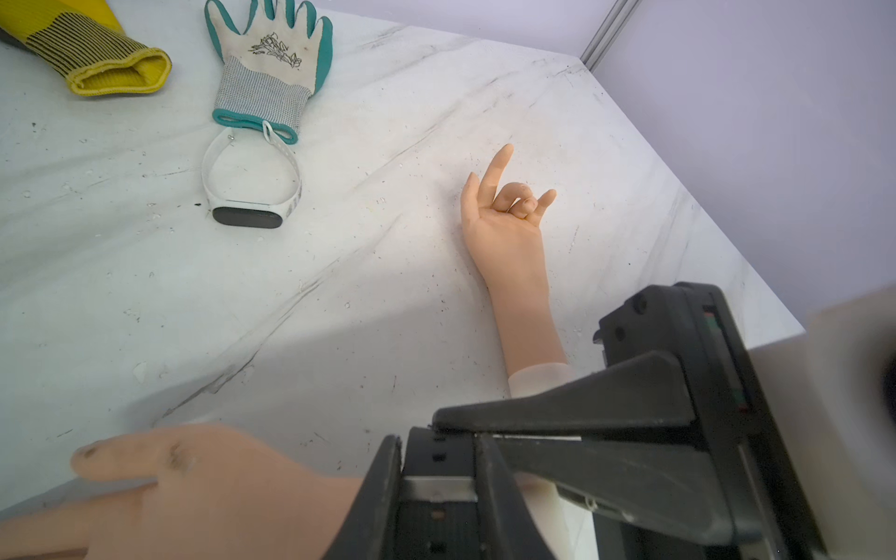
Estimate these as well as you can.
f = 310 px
Between the teal glove at (278, 59) and the yellow glove at (101, 61), the one that comes first in depth is the yellow glove.
The forearm at (527, 331) appears at a camera distance of 9.7 inches.
The physical width of the forearm at (527, 331) comes out to 1.7 inches.
